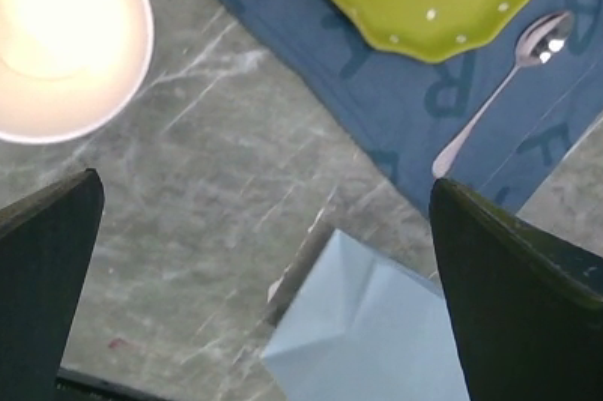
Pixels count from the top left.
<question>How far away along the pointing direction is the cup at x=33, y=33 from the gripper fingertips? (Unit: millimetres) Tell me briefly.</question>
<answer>141 mm.</answer>
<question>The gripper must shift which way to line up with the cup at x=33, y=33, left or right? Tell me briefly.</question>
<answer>My answer: left.</answer>
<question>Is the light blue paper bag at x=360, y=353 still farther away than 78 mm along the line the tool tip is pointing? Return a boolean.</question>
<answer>False</answer>
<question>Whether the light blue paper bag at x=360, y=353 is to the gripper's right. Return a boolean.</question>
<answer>True</answer>
